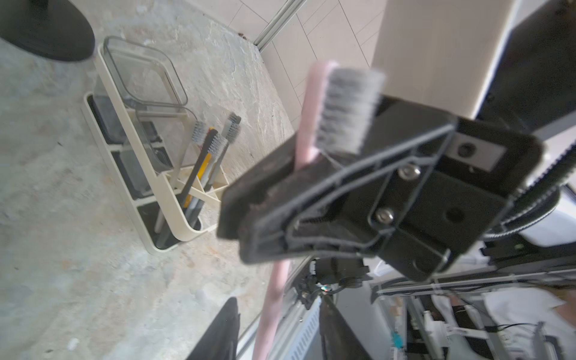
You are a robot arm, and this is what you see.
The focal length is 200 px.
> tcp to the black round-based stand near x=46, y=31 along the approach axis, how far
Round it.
around 26 centimetres
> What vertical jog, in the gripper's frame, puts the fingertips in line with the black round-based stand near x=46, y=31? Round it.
14 centimetres up
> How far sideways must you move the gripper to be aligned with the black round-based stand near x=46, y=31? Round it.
30 centimetres left
